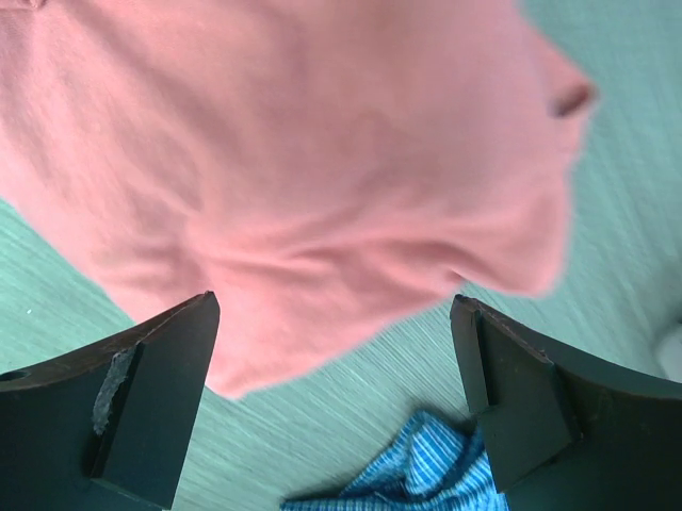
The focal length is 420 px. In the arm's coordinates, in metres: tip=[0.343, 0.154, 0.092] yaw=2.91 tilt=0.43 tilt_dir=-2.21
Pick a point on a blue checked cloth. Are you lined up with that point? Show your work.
Blue checked cloth: pixel (434, 468)
Going straight down, the gripper lands at: (312, 228)
Offset right in the image ≈ 0.075 m
Offset up in the image ≈ -0.173 m
Image right, in the arm's axes = (cos(yaw), sin(yaw)) = (cos(2.91), sin(2.91)) = (-0.973, 0.230)
Image up, in the arm's axes = (-sin(yaw), cos(yaw)) = (-0.230, -0.973)
Move = offset right × image right + offset up × image up = 0.075 × (-0.973, 0.230) + (-0.173) × (-0.230, -0.973) = (-0.033, 0.186) m
Target = tip + move = (0.343, 0.154) + (-0.033, 0.186) = (0.310, 0.340) m
Length of the move = √((-0.033)² + 0.186²) = 0.189 m
Lined up (within 0.02 m)? 0.189 ≥ 0.02, so no
